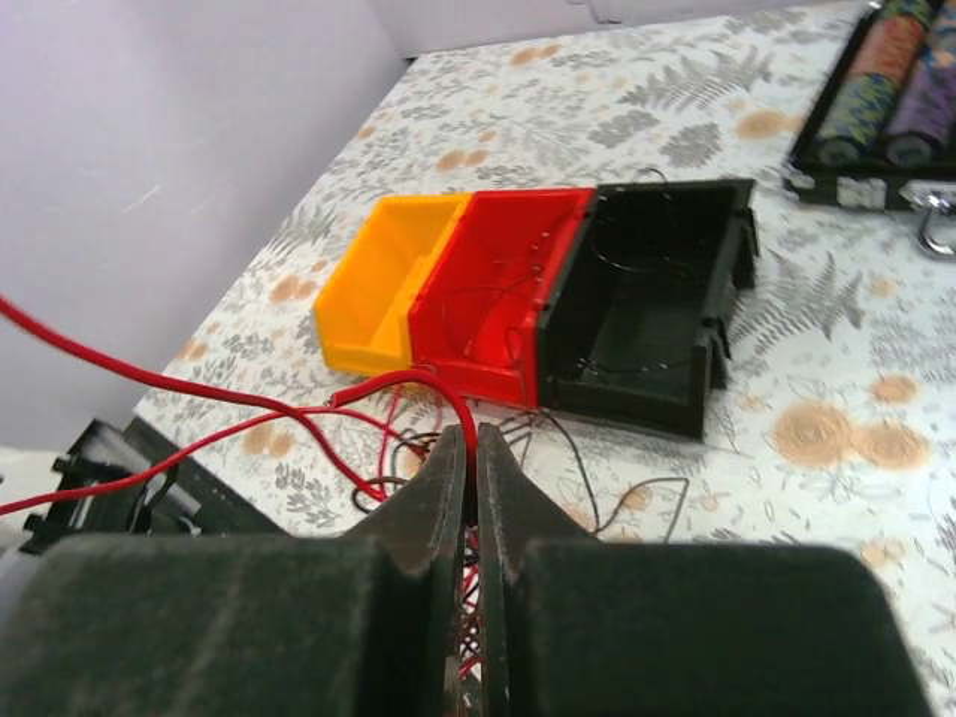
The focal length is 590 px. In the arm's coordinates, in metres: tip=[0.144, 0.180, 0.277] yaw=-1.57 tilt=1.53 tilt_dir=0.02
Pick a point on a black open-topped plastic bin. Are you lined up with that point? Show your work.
Black open-topped plastic bin: pixel (635, 314)
Spot straight below the gripper: (676, 647)
Gap right in the image ≈ 0.016 m (measured in the arm's xy plane; from this camera angle, the point appears left of the landing spot)
Gap up in the image ≈ 0.244 m
Image right, in the arm's axes = (cos(yaw), sin(yaw)) = (cos(-1.57), sin(-1.57)) = (0.001, -1.000)
Image up, in the arm's axes = (-sin(yaw), cos(yaw)) = (1.000, 0.001)
Move = gap right × image right + gap up × image up = 0.016 × (0.001, -1.000) + 0.244 × (1.000, 0.001) = (0.244, -0.016) m
Goal = tip + move = (0.144, 0.180) + (0.244, -0.016) = (0.388, 0.164) m
Length of the move = √(0.244² + (-0.016)²) = 0.245 m
Lined up (within 0.02 m)? 0.245 ≥ 0.02, so no
